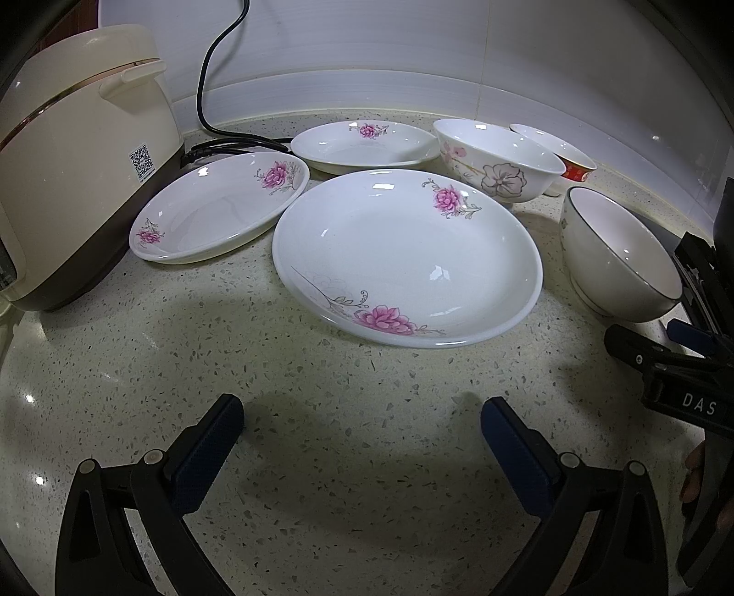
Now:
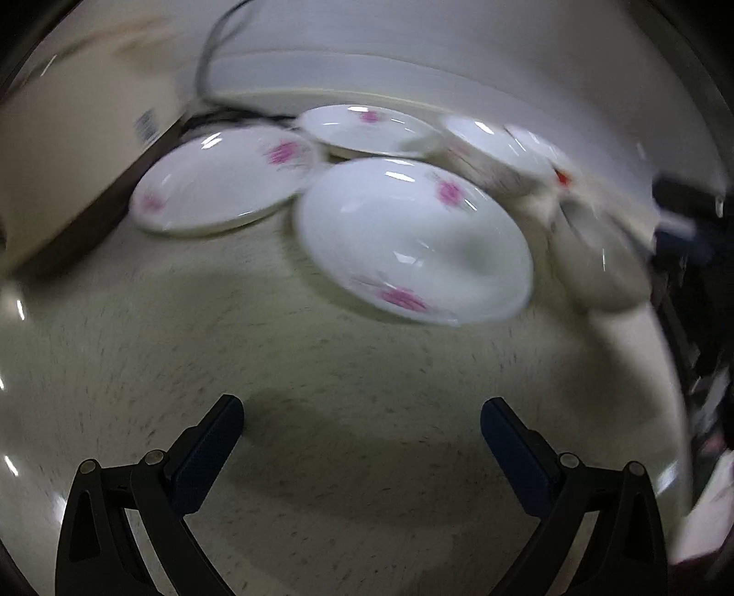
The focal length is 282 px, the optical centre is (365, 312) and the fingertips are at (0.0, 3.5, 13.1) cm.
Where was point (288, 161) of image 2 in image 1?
[280, 183]
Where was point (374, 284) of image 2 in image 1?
[355, 305]
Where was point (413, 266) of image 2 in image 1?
[402, 283]
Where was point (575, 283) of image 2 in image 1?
[593, 289]
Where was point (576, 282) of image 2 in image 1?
[595, 287]
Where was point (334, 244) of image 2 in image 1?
[314, 265]
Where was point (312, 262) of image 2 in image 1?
[287, 287]
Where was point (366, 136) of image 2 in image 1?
[361, 151]
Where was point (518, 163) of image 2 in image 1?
[522, 161]
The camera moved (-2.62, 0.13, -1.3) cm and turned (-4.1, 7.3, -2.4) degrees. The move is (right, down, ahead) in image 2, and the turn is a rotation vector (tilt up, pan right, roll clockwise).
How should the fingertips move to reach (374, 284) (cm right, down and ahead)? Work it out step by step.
Match in image 1: (355, 305)
Lens distortion: small
Without the rotation = (355, 305) rotated by (4.1, -7.3, 2.4) degrees = (319, 283)
Parallax in x = 319 - 374 = -55 px
Pixels from centre = 319 - 365 = -46 px
Depth = (focal length * move right - pixels from centre * move ahead) / parallax = (282 * (-2.62) - (-46) * (-1.3)) / (-55) = (-738.84 - 59.8) / (-55) = -798.64 / (-55) = 14.5 cm
Right of the camera = (x - centre x) * depth / focal length = (374 - 365) * 14.5 / 282 = 0.5 cm
Down from the camera = (y - centre y) * depth / focal length = (284 - 312) * 14.5 / 282 = -1.4 cm
Offset = (right, down, depth) - fingertips = (0.5, -1.4, 14.5) - (0.0, 3.5, 13.1) = (0.5, -4.9, 1.4) cm
Would closing now pinch that exact spot? no
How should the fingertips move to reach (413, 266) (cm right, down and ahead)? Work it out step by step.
Match in image 1: (402, 283)
Lens distortion: small
Without the rotation = (402, 283) rotated by (4.1, -7.3, 2.4) degrees = (368, 264)
Parallax in x = 368 - 413 = -45 px
Pixels from centre = 368 - 365 = 3 px
Depth = (focal length * move right - pixels from centre * move ahead) / parallax = (282 * (-2.62) - 3 * (-1.3)) / (-45) = (-738.84 - (-3.9)) / (-45) = -734.94 / (-45) = 16.3 cm
Right of the camera = (x - centre x) * depth / focal length = (413 - 365) * 16.3 / 282 = 2.8 cm
Down from the camera = (y - centre y) * depth / focal length = (266 - 312) * 16.3 / 282 = -2.7 cm
Offset = (right, down, depth) - fingertips = (2.8, -2.7, 16.3) - (0.0, 3.5, 13.1) = (2.8, -6.2, 3.2) cm
Would closing now pinch that exact spot? no
